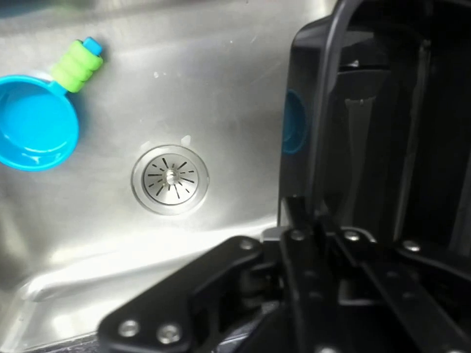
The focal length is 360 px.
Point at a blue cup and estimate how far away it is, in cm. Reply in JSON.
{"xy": [26, 122], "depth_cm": 46.9}
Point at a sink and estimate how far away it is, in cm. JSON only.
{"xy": [222, 98], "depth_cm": 51.1}
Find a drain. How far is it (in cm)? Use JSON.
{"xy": [170, 176], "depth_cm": 54.5}
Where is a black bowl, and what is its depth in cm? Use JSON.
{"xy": [411, 127], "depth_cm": 23.9}
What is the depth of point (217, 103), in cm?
51.3
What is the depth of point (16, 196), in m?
0.513
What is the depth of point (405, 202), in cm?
24.6
